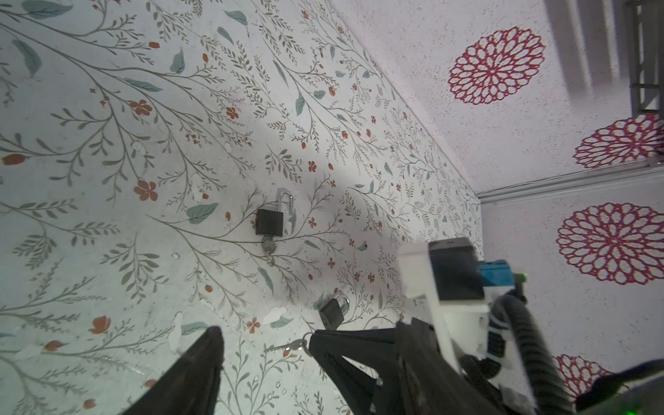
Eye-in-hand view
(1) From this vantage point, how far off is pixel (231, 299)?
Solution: 9.6 inches
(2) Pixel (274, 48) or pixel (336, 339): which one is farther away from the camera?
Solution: pixel (274, 48)
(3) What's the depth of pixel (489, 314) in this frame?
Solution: 5.6 inches
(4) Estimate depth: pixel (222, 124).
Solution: 10.7 inches
